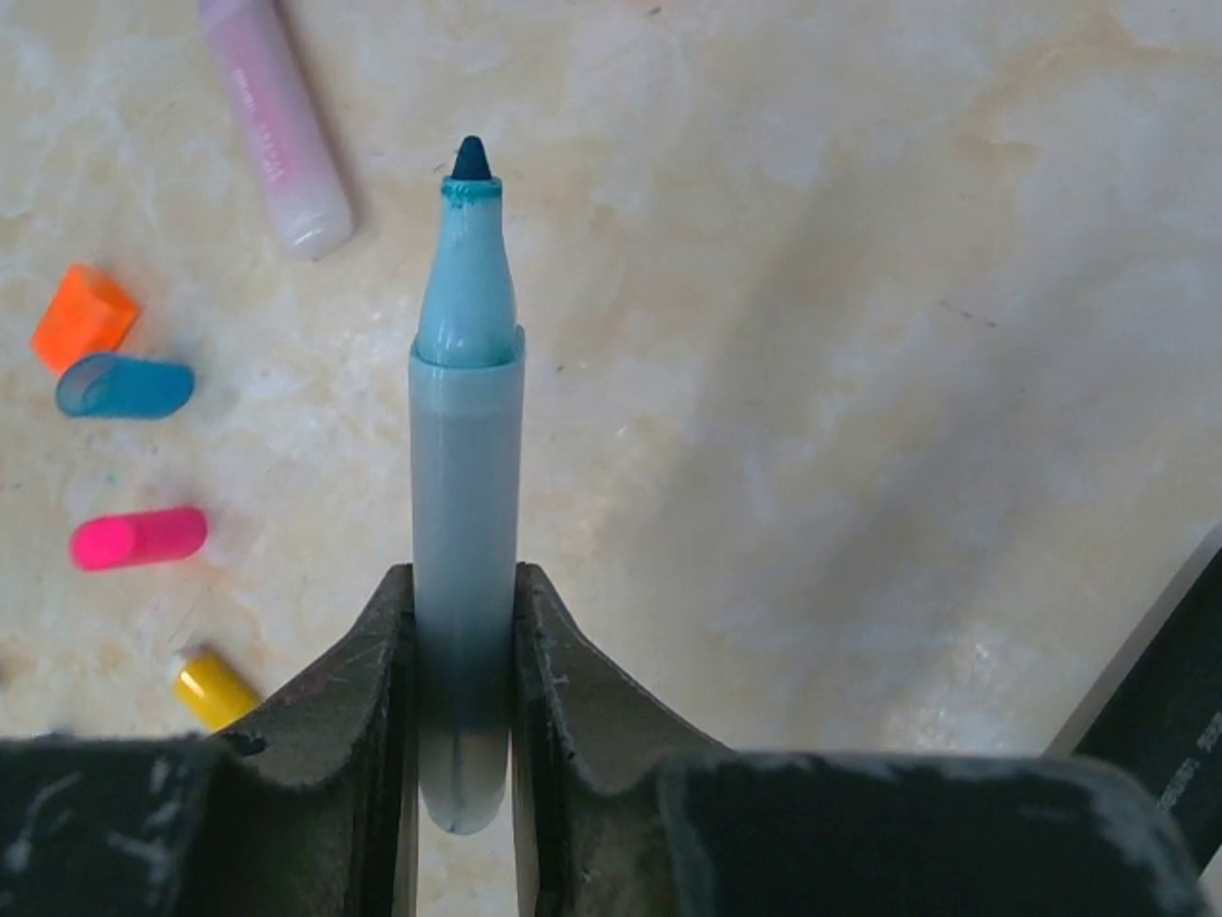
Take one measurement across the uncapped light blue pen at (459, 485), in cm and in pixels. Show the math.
Actual span ≈ 1.4 cm
Endpoints: (411, 485), (518, 485)
Span in the image = 518 − 411 = 107 px
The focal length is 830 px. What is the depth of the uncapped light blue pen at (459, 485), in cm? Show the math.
Depth = focal length × actual span ÷ span in the image = 830 × 1.4 ÷ 107 = 10.9 cm
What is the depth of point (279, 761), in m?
0.066
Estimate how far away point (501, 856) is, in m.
0.223
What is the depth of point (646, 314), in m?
0.206
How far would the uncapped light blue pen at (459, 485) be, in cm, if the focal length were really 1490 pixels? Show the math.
Depth = focal length × actual span ÷ span in the image = 1490 × 1.4 ÷ 107 = 19.5 cm
